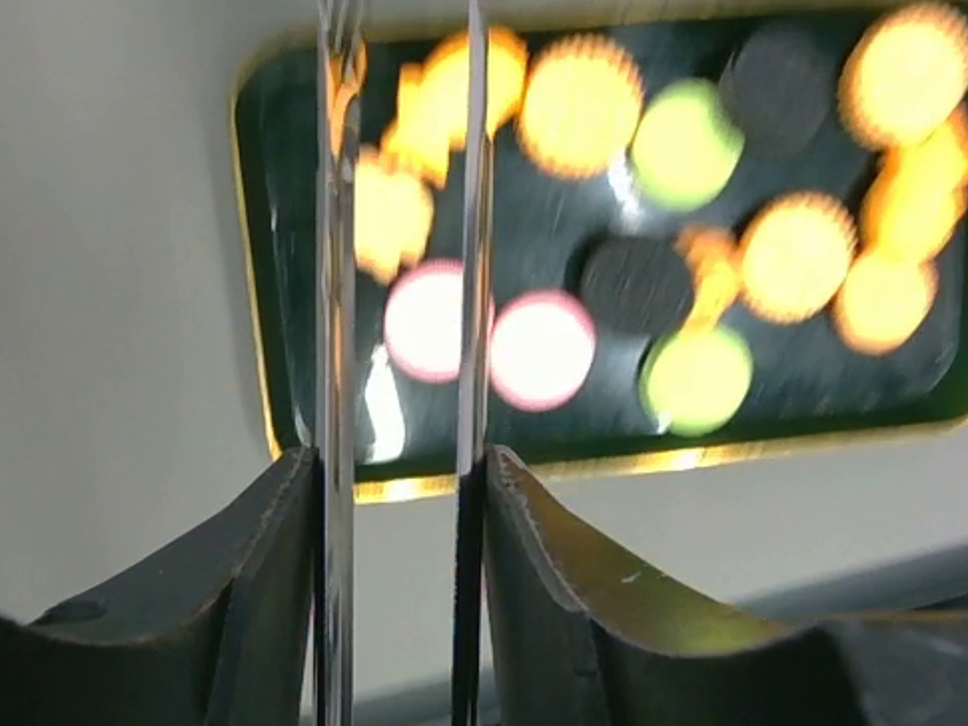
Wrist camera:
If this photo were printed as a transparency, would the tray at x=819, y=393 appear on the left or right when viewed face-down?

Left.

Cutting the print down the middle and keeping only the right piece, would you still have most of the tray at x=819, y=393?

Yes.

